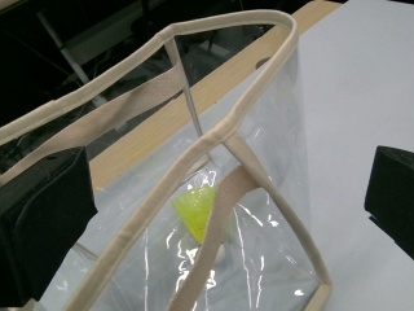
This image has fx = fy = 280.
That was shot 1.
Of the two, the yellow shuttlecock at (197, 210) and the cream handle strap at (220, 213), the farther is the yellow shuttlecock.
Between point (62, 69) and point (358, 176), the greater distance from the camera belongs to point (62, 69).
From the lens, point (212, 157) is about 406 millimeters away.
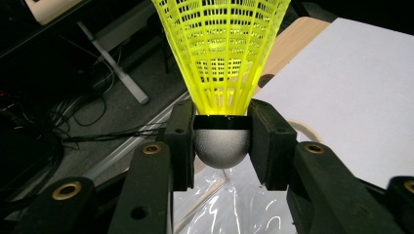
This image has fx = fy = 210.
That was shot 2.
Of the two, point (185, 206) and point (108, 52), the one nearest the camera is point (185, 206).
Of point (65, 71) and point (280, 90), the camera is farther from point (65, 71).
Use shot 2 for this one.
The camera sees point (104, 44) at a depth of 1477 millimeters.
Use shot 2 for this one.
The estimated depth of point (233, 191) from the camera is 367 millimeters.
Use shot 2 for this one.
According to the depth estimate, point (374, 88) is 406 millimeters from the camera.
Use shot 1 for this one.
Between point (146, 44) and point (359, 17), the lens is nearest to point (146, 44).
